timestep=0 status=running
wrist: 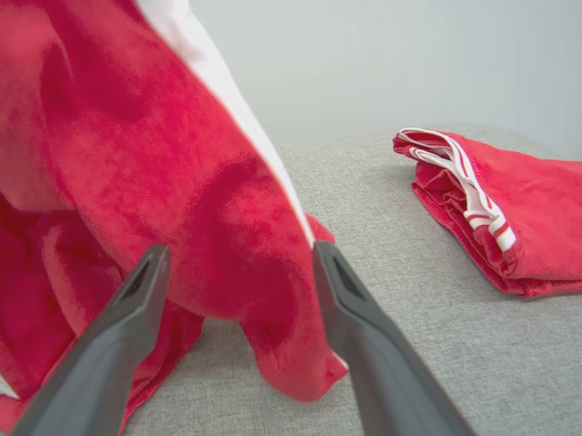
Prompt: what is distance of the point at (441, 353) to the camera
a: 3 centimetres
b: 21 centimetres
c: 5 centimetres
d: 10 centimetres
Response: b

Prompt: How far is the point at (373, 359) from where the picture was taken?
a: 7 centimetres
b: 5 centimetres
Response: a

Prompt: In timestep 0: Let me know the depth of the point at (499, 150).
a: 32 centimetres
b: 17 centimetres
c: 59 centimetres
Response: a

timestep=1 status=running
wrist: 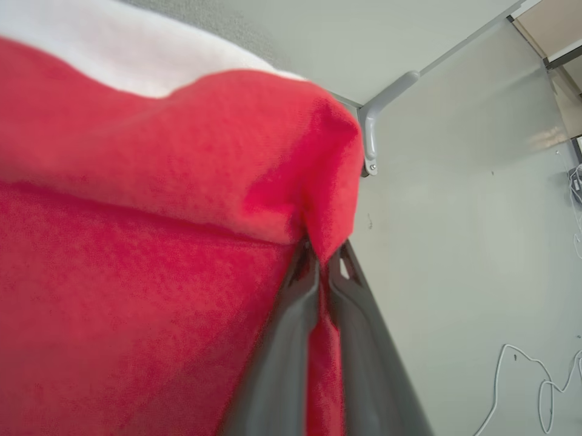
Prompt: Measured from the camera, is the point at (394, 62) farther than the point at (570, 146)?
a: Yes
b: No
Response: b

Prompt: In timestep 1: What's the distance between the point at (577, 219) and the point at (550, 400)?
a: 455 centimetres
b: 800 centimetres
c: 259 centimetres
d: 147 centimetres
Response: d

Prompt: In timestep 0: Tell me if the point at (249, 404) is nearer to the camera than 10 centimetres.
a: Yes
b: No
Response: b

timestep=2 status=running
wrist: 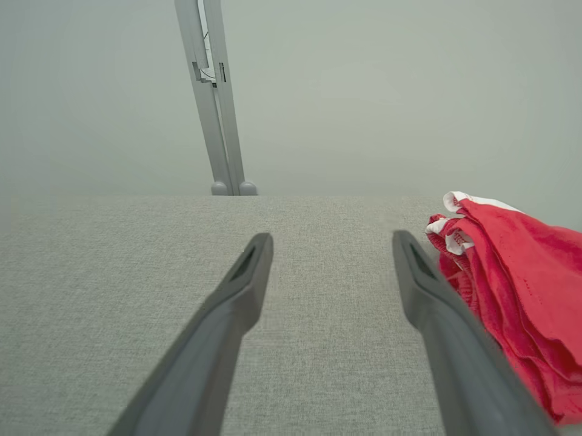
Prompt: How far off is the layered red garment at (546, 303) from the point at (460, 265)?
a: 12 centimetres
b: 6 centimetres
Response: b

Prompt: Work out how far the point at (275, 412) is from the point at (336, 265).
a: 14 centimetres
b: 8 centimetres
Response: a

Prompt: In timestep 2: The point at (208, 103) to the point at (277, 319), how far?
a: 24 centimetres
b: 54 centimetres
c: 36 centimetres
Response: b

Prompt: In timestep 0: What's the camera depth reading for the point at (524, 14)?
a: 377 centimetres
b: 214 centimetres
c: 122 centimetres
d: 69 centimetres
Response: d

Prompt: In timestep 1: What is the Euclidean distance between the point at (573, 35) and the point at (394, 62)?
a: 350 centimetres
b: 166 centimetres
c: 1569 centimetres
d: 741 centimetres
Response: a

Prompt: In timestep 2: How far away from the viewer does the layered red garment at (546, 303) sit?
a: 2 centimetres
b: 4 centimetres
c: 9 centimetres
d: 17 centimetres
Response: d

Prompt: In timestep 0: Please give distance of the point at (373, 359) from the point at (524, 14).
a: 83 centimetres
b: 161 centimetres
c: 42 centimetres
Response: a

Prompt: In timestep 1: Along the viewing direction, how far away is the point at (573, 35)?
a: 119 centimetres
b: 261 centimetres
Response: b

